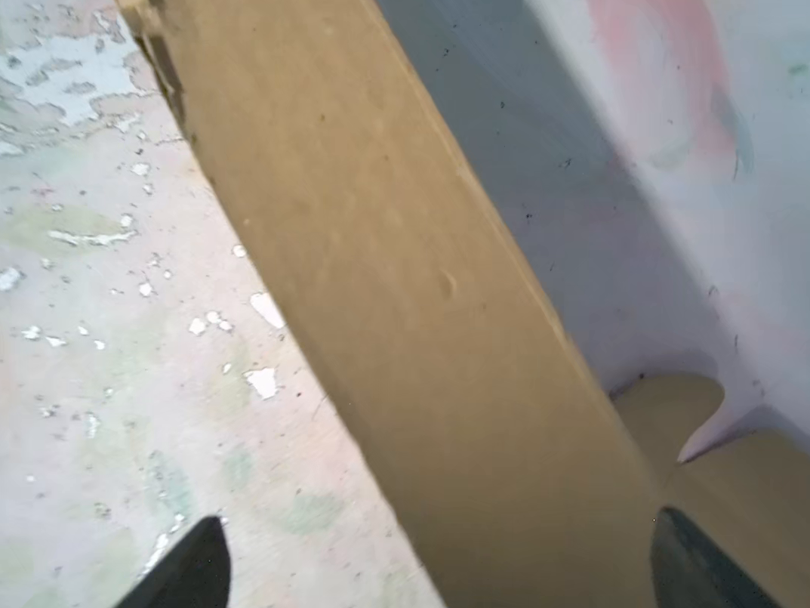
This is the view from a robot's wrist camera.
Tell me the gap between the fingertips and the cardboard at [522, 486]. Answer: 2.2 cm
